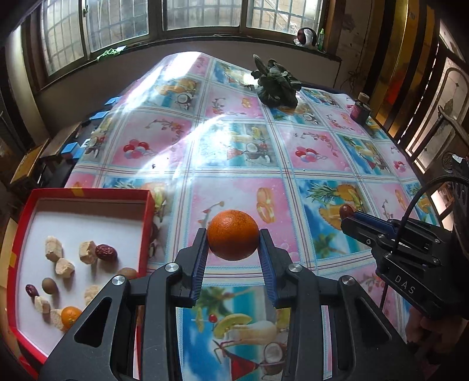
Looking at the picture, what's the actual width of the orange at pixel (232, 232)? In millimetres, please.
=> 32
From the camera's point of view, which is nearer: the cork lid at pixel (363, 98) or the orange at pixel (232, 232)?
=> orange
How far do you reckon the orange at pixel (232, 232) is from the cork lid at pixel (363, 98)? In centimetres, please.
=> 55.3
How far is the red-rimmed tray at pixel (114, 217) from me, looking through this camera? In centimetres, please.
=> 19.8
